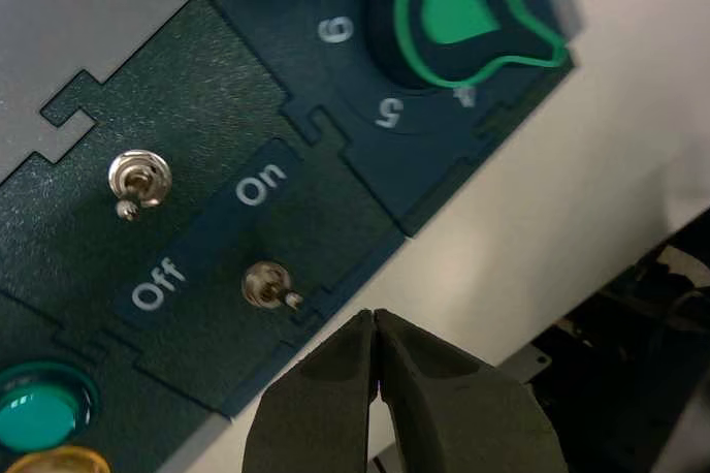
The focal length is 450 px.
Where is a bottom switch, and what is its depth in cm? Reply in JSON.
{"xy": [267, 286], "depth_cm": 15.7}
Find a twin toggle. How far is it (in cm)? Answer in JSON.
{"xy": [137, 181], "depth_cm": 13.2}
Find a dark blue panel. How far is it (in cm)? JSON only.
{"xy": [42, 242], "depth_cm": 12.7}
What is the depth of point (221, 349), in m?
0.16
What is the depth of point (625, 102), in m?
0.32
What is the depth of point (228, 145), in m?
0.14
